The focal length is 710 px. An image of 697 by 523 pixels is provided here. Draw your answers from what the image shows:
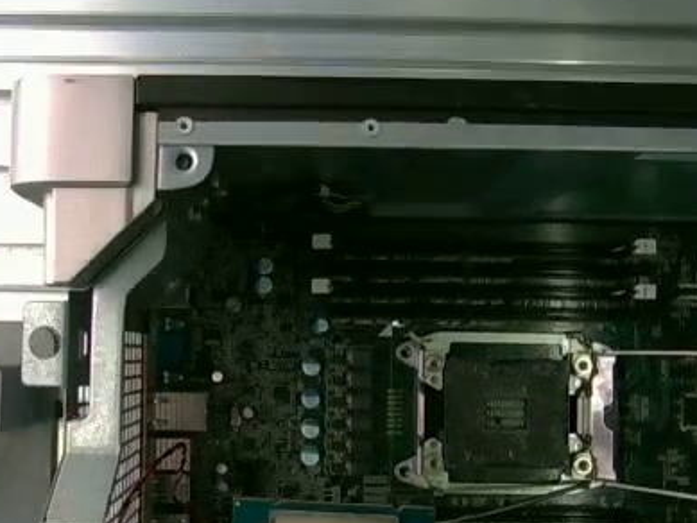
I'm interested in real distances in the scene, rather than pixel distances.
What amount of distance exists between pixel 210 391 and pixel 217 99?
17.3cm

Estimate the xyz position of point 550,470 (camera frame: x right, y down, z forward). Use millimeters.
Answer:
(94, 97, 332)

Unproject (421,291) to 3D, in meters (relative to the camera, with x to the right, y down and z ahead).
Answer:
(0.034, 0.014, 0.339)

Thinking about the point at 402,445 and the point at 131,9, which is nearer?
the point at 402,445

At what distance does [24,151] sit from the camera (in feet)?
0.616

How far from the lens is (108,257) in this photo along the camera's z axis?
0.194 m

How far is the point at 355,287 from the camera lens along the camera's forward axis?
0.336m

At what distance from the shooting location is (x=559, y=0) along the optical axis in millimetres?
387

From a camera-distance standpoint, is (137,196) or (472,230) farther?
(472,230)

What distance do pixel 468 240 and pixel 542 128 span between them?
149mm

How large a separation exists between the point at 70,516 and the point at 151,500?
132 millimetres

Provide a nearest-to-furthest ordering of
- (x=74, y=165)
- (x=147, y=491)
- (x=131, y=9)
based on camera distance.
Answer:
(x=74, y=165) → (x=147, y=491) → (x=131, y=9)

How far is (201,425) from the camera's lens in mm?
296

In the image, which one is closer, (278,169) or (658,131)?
(658,131)

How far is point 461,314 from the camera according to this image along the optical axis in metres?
0.339

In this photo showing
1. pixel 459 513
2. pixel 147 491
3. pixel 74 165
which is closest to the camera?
pixel 74 165

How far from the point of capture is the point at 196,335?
32.9 centimetres

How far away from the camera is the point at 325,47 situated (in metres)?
0.375

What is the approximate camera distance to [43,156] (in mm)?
186

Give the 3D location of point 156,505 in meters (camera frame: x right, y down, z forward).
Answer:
(-0.085, 0.109, 0.303)

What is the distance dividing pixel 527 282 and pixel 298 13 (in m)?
0.179

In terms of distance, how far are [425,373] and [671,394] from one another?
0.118 m
